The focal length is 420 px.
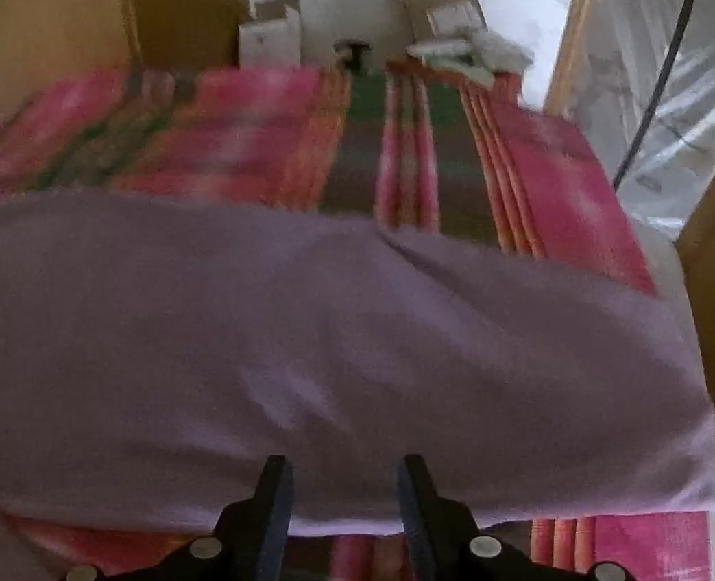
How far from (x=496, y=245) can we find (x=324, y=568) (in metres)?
0.196

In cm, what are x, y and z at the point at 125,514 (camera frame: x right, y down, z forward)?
(-8.5, 7.8, 11.9)

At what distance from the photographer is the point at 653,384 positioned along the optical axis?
176mm

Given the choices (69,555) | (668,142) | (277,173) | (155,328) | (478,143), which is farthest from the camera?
(668,142)

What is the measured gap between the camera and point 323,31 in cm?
111.1

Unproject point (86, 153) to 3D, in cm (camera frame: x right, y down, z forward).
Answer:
(-24.4, -13.6, 31.3)

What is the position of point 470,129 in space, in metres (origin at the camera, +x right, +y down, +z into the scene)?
(0.100, -0.146, 0.348)

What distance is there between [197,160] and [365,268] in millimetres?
175

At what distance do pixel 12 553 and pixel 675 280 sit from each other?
6.013ft

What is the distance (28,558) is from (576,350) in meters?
0.262

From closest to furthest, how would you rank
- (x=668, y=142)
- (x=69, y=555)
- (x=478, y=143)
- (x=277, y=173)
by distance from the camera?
1. (x=69, y=555)
2. (x=277, y=173)
3. (x=478, y=143)
4. (x=668, y=142)

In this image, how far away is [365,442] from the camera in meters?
0.149

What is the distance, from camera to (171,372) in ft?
0.523

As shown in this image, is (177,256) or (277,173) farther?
(277,173)

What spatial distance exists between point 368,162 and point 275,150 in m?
0.070

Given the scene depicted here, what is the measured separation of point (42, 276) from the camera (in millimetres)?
195

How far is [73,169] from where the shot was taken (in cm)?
29.6

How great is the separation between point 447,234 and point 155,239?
16.7 centimetres

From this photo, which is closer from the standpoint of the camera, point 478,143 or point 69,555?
point 69,555

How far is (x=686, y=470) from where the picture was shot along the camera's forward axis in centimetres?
14.2

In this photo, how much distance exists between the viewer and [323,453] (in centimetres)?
14.5

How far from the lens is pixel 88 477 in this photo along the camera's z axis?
4.94 inches

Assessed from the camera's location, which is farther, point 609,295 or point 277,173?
point 277,173
